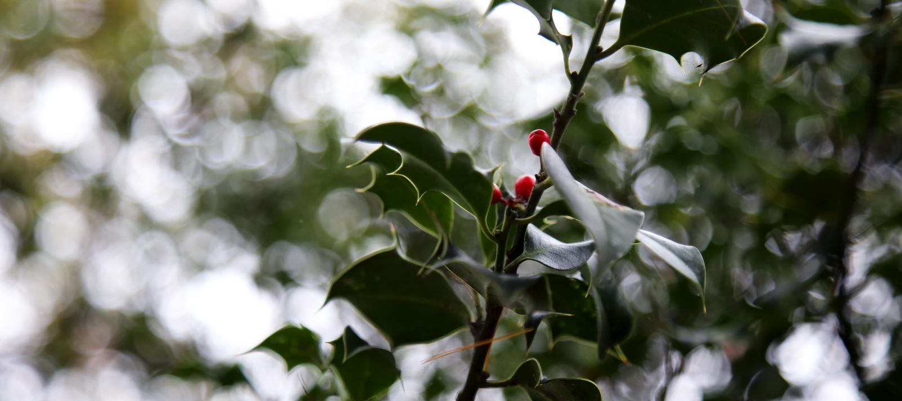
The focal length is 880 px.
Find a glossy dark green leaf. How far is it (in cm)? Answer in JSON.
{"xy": [400, 298], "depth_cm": 34.3}
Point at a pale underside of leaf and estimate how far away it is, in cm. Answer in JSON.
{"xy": [594, 212], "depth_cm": 28.0}
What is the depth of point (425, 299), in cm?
34.3
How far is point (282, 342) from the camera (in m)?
0.432
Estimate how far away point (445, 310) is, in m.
0.345
